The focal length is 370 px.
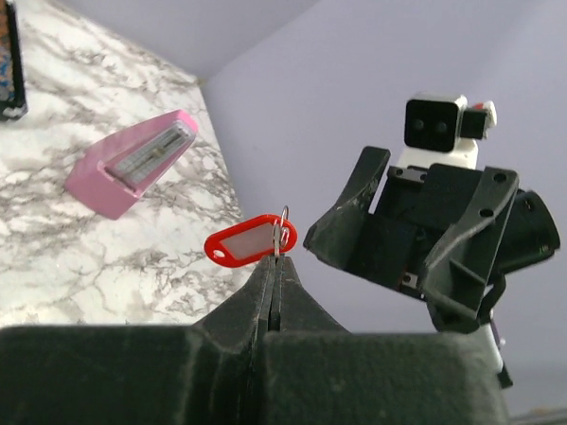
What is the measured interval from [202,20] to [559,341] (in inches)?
39.59

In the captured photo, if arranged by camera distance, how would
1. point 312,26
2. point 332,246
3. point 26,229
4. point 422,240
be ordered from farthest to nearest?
point 312,26 → point 26,229 → point 422,240 → point 332,246

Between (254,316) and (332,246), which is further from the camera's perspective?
(332,246)

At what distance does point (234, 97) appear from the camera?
1.038 metres

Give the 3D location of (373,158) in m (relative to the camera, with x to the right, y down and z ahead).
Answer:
(0.070, -0.042, 0.288)

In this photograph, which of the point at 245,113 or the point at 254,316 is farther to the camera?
the point at 245,113

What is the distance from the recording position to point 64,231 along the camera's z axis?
52.0 centimetres

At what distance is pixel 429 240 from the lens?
266mm

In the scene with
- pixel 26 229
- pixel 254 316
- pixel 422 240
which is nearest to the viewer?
pixel 254 316

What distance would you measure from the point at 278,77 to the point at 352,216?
806mm

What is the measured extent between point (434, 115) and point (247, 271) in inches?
25.76

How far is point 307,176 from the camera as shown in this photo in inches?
36.73

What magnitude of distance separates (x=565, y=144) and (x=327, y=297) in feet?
1.913

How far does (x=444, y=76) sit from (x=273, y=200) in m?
0.492

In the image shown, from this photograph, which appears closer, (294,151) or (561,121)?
(561,121)

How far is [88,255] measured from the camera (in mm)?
536

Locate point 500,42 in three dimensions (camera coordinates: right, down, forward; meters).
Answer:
(0.444, -0.349, 0.745)

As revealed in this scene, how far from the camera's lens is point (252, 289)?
0.352 ft

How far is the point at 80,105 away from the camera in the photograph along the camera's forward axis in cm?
64.1

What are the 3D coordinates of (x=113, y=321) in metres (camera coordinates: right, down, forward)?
(-0.242, 0.155, 0.526)

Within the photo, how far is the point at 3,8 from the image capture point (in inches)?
21.18

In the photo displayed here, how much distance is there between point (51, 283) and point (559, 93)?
0.914 m

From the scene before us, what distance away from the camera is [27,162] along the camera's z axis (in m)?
0.517
